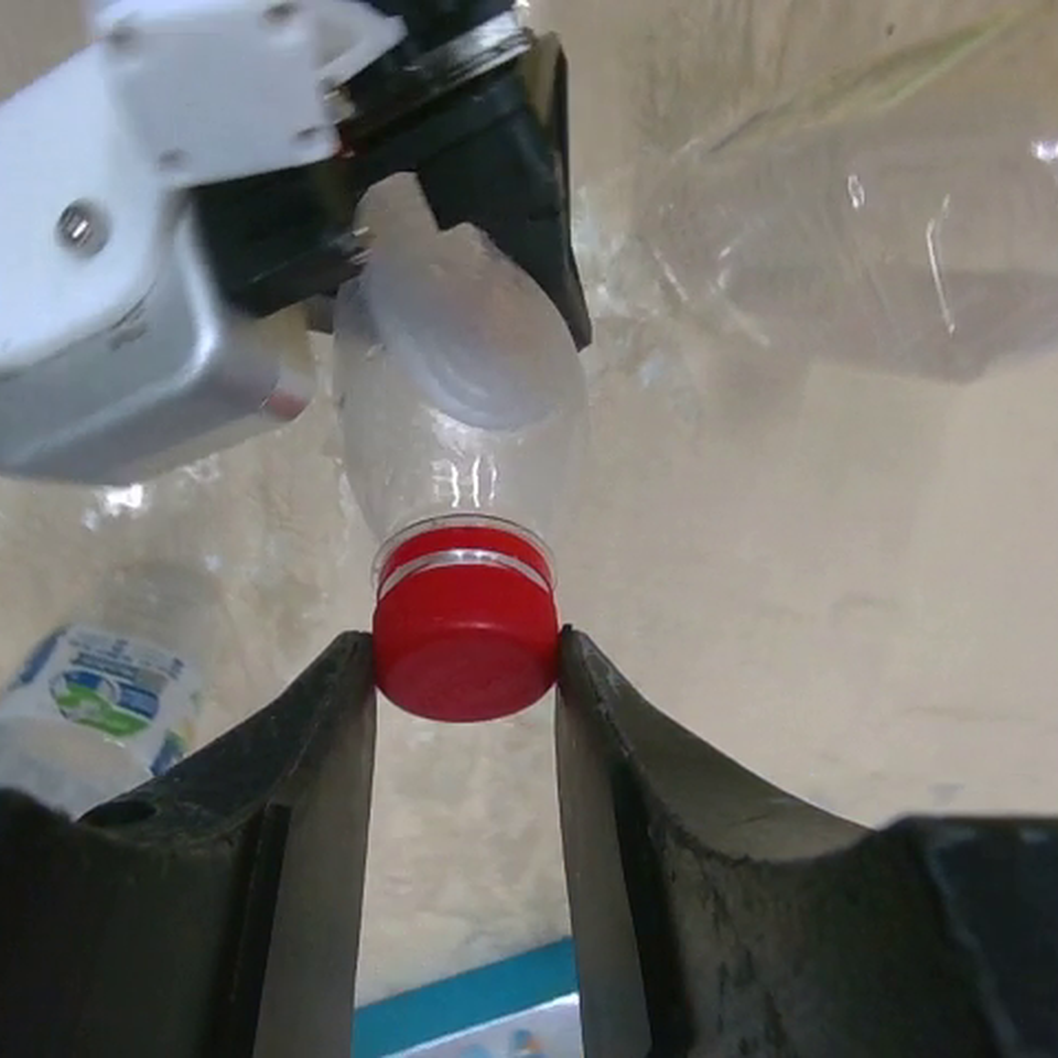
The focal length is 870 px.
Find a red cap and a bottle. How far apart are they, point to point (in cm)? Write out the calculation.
Red cap: at (463, 618), depth ≈ 13.5 cm
Bottle: at (459, 373), depth ≈ 16.2 cm
Gap in the image plane ≈ 4.3 cm
Depth gap = 16.2 - 13.5 = 2.7 cm
Total distance = √(gap in the image plane² + depth gap²) = √(4.3² + 2.7²) = 5.1 cm
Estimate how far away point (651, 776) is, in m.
0.084
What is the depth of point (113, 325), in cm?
10.4
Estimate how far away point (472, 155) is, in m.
0.143
